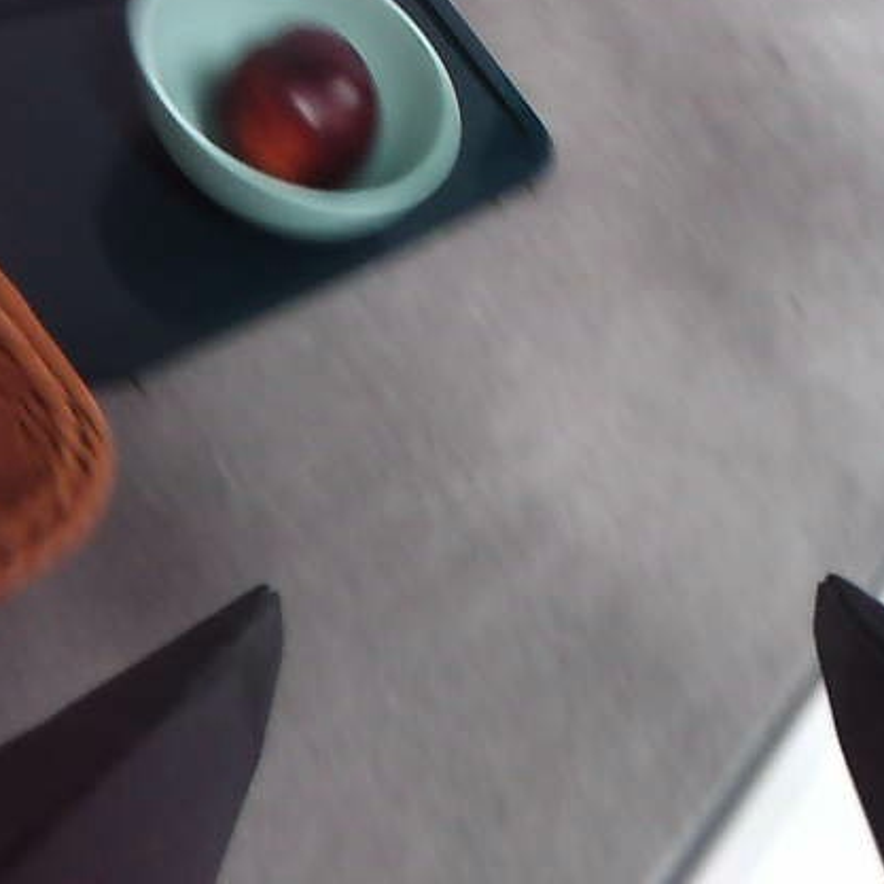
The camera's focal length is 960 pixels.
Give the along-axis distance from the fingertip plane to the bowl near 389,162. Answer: Approx. 31.2cm
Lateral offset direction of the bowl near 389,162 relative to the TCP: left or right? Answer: Left
